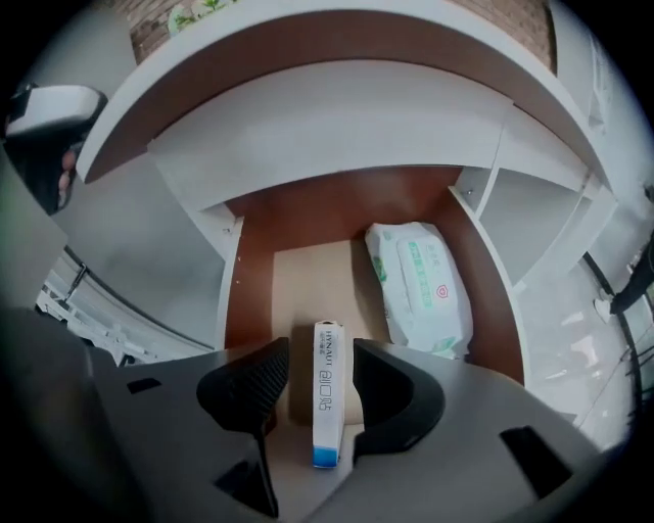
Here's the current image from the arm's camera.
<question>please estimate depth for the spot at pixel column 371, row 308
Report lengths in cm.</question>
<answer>18.6 cm</answer>
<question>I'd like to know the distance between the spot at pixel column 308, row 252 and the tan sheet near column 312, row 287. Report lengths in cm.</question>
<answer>5.3 cm</answer>
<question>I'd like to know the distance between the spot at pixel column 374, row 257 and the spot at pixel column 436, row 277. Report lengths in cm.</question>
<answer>8.1 cm</answer>
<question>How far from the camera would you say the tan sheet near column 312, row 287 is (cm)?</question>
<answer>21.1 cm</answer>
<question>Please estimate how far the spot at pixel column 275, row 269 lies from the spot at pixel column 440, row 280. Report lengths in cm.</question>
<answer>22.7 cm</answer>
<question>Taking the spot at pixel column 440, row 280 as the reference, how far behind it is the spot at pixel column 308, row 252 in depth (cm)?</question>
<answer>6.8 cm</answer>
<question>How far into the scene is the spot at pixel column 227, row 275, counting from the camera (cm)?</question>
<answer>14.3 cm</answer>
